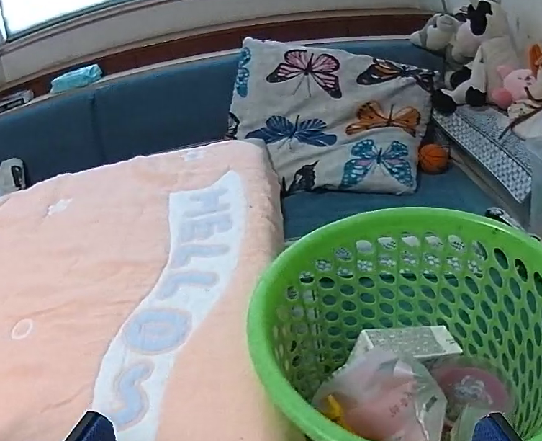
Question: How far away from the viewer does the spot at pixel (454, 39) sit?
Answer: 121.1 centimeters

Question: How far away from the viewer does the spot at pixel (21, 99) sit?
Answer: 152.8 centimeters

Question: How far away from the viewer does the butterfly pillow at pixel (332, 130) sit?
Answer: 122.5 centimeters

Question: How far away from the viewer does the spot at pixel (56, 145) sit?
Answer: 140.1 centimeters

